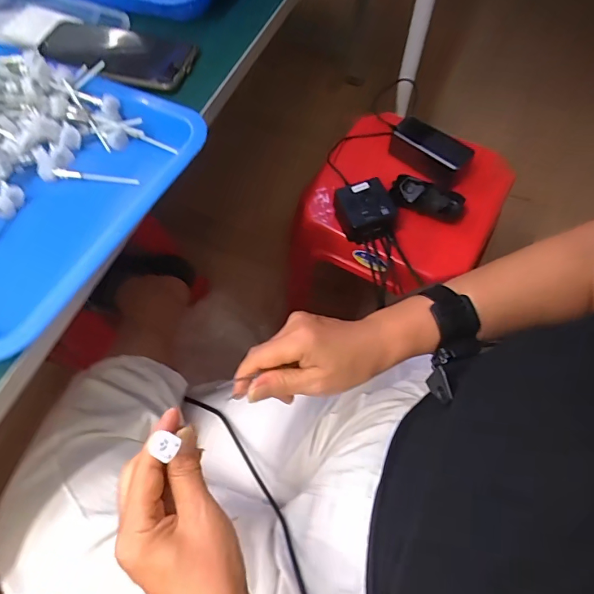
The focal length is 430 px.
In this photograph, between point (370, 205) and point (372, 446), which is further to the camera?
point (370, 205)

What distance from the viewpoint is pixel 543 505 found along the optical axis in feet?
0.762

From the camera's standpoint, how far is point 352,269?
702mm

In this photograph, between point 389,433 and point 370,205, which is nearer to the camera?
point 389,433

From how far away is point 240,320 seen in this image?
3.252 ft

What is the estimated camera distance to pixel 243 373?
1.133ft

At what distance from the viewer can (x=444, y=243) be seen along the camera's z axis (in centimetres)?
65.8

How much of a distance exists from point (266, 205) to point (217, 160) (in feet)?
0.562

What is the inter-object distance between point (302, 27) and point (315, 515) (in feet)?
3.531

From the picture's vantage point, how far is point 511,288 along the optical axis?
36.4 centimetres

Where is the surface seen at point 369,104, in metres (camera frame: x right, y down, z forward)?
(0.243, -0.644, 1.424)

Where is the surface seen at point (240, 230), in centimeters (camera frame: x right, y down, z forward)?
(-14.2, -16.9, 107.4)

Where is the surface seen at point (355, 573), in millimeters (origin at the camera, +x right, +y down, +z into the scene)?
(47, 221, 339)

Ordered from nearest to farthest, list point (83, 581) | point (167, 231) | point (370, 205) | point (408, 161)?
point (83, 581) → point (370, 205) → point (408, 161) → point (167, 231)

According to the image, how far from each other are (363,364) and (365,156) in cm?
50.0

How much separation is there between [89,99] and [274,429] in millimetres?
374

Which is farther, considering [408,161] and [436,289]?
[408,161]

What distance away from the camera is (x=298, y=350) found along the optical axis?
13.26 inches

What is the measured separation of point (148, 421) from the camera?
0.437 m

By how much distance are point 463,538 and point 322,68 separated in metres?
1.291

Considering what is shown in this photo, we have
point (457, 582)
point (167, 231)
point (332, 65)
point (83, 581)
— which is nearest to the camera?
point (457, 582)

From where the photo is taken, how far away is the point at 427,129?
0.649 meters

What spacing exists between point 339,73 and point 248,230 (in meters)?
0.646
